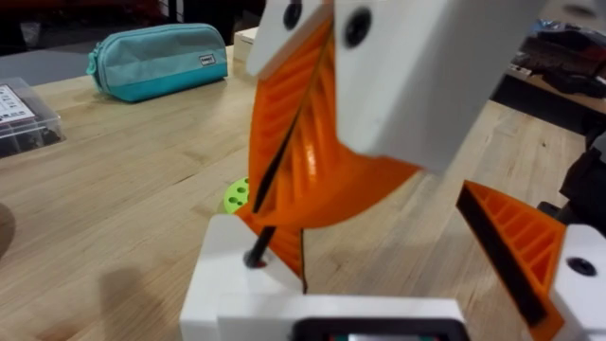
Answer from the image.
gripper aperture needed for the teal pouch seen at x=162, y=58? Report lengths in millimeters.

100 millimeters

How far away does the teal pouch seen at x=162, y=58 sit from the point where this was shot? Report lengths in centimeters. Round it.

54 centimeters

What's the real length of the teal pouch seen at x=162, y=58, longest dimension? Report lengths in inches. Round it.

9 inches

